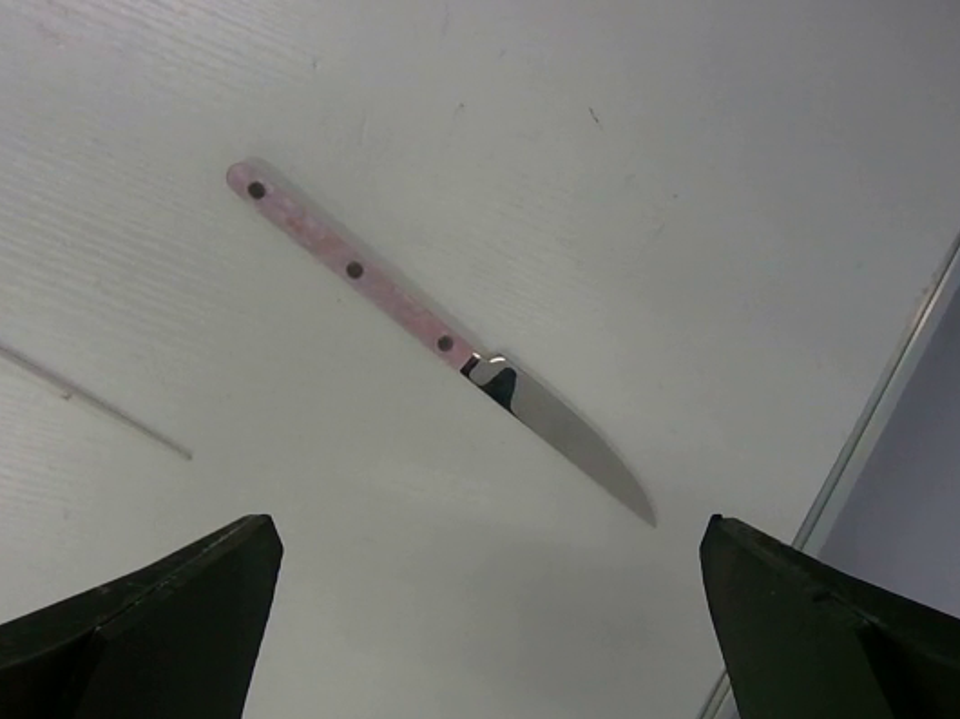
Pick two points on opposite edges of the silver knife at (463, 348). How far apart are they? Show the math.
Actual size ~ 22.2 cm
Endpoints: (233, 166), (646, 494)
Size in pixels = sqrt((646 - 233)**2 + (494 - 166)**2) = 527 px
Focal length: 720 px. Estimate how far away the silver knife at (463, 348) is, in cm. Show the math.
Distance = focal length * actual size / size in pixels = 720 * 22.2 / 527 = 30.3 cm
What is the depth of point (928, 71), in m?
0.298
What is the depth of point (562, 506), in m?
0.328
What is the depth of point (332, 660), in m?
0.331
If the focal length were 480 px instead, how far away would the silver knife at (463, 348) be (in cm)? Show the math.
Distance = focal length * actual size / size in pixels = 480 * 22.2 / 527 = 20.2 cm
